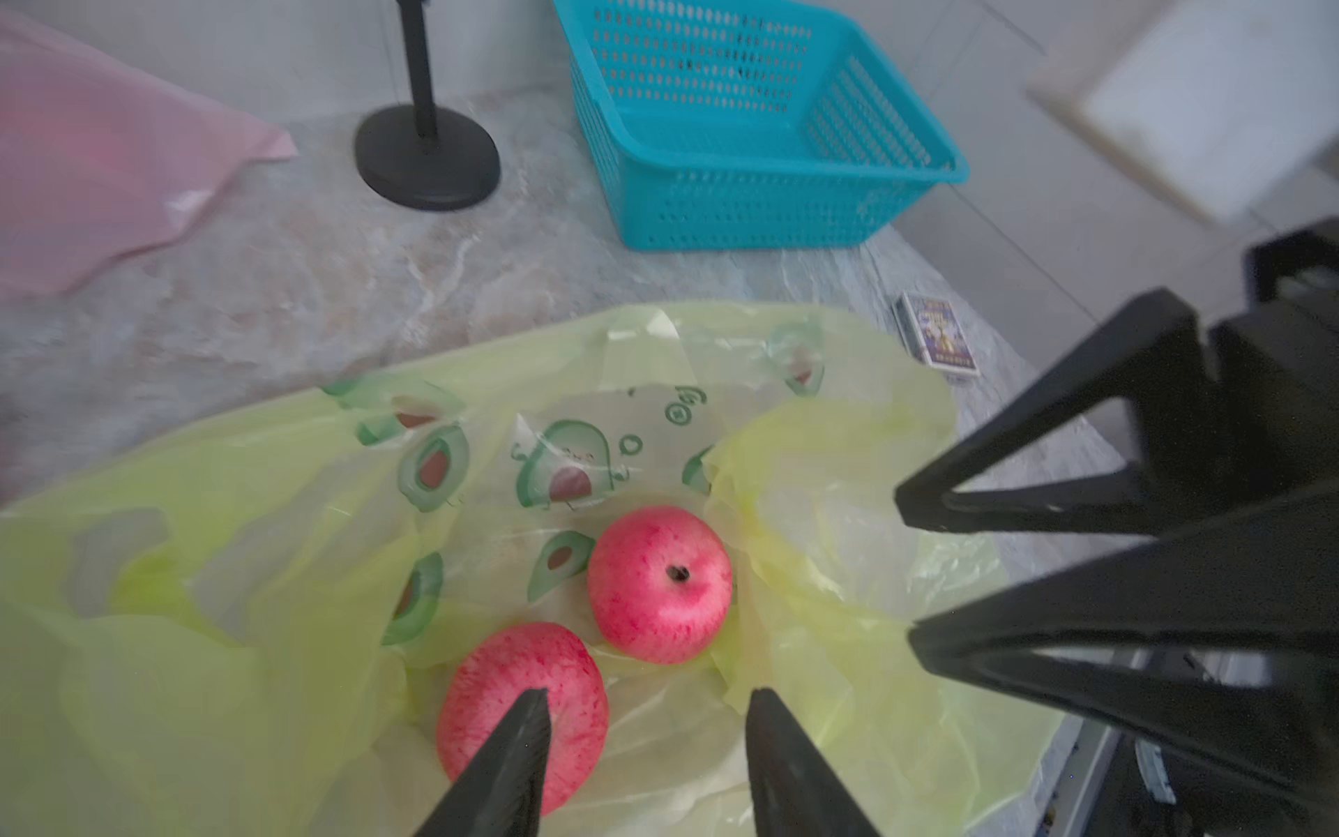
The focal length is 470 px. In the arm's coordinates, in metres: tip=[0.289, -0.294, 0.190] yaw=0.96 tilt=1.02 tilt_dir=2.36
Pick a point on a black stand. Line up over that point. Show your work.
Black stand: at (425, 155)
Going straight down, the gripper lands at: (580, 716)
Offset right in the image ≈ -0.148 m
Offset up in the image ≈ 0.374 m
Image right, in the arm's axes = (cos(yaw), sin(yaw)) = (cos(0.96), sin(0.96)) = (0.574, 0.819)
Image up, in the arm's axes = (-sin(yaw), cos(yaw)) = (-0.819, 0.574)
Move = offset right · image right + offset up · image up = -0.148 · (0.574, 0.819) + 0.374 · (-0.819, 0.574) = (-0.391, 0.093) m
New position = tip + move = (0.289, -0.294) + (-0.391, 0.093) = (-0.102, -0.201) m
Length of the move = √((-0.391)² + 0.093²) = 0.402 m
Lined up before the move (within 0.02 m)? 0.402 ≥ 0.02, so no
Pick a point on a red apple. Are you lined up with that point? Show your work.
Red apple: at (657, 573)
Going straight down, the gripper lands at: (580, 716)
Offset right in the image ≈ 0.030 m
Offset up in the image ≈ 0.054 m
Image right, in the arm's axes = (cos(yaw), sin(yaw)) = (cos(0.96), sin(0.96)) = (0.574, 0.819)
Image up, in the arm's axes = (-sin(yaw), cos(yaw)) = (-0.819, 0.574)
Move = offset right · image right + offset up · image up = 0.030 · (0.574, 0.819) + 0.054 · (-0.819, 0.574) = (-0.027, 0.056) m
New position = tip + move = (0.289, -0.294) + (-0.027, 0.056) = (0.262, -0.238) m
Length of the move = √((-0.027)² + 0.056²) = 0.062 m
Lined up (within 0.02 m)? 0.062 ≥ 0.02, so no
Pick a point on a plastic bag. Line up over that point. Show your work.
Plastic bag: at (118, 149)
Going straight down, the gripper lands at: (580, 716)
Offset right in the image ≈ -0.261 m
Offset up in the image ≈ 0.243 m
Image right, in the arm's axes = (cos(yaw), sin(yaw)) = (cos(0.96), sin(0.96)) = (0.574, 0.819)
Image up, in the arm's axes = (-sin(yaw), cos(yaw)) = (-0.819, 0.574)
Move = offset right · image right + offset up · image up = -0.261 · (0.574, 0.819) + 0.243 · (-0.819, 0.574) = (-0.349, -0.074) m
New position = tip + move = (0.289, -0.294) + (-0.349, -0.074) = (-0.060, -0.368) m
Length of the move = √((-0.349)² + (-0.074)²) = 0.357 m
Lined up before the move (within 0.02 m)? 0.357 ≥ 0.02, so no
